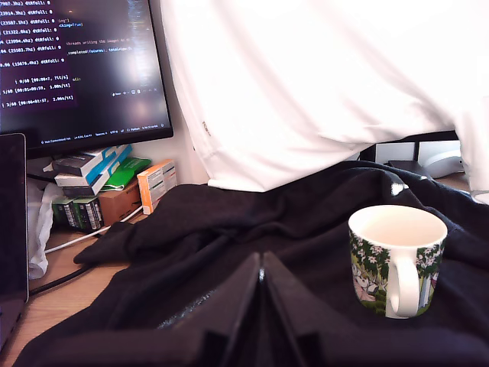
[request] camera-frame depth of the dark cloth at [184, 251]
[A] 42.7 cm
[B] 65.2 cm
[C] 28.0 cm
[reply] [A]
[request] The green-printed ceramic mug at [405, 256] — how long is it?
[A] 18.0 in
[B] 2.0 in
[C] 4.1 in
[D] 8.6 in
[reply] [C]
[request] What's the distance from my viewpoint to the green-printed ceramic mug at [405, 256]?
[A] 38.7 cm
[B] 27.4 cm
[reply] [B]
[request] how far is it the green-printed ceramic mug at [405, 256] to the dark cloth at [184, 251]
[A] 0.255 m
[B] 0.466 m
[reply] [A]
